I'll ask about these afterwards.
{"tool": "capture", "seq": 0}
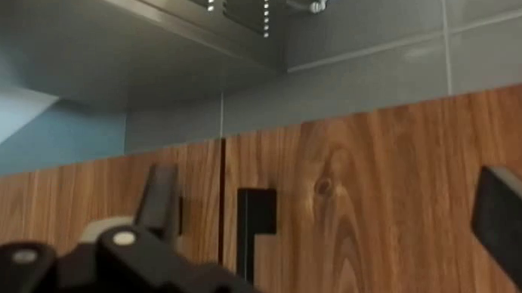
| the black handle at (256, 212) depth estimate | 40 centimetres |
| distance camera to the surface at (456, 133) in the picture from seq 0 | 34 centimetres |
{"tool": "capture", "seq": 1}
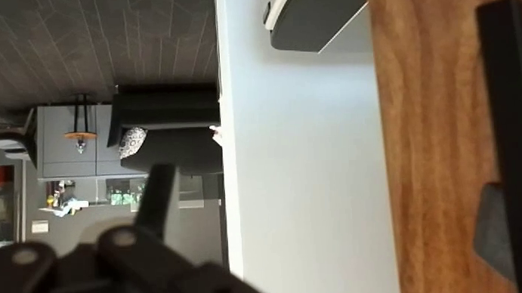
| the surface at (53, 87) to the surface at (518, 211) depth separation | 504 centimetres |
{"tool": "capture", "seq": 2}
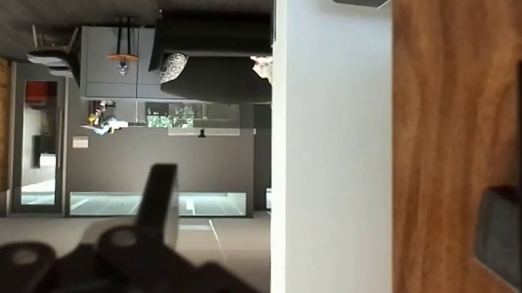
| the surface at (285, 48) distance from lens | 98 centimetres |
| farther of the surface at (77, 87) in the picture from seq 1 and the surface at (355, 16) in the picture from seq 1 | the surface at (77, 87) in the picture from seq 1 |
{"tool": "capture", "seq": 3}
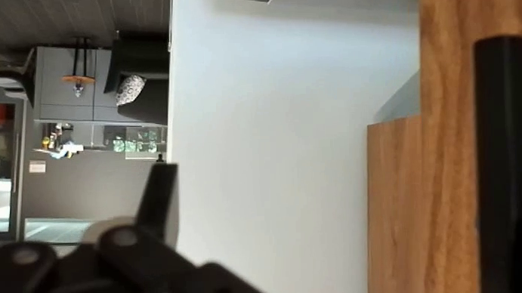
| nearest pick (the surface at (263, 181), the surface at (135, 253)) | the surface at (135, 253) |
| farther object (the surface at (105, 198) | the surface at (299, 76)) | the surface at (105, 198) |
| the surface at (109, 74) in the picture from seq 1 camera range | 490 centimetres |
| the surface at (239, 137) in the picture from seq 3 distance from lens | 86 centimetres |
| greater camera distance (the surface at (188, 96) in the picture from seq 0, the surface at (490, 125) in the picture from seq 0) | the surface at (188, 96) in the picture from seq 0 |
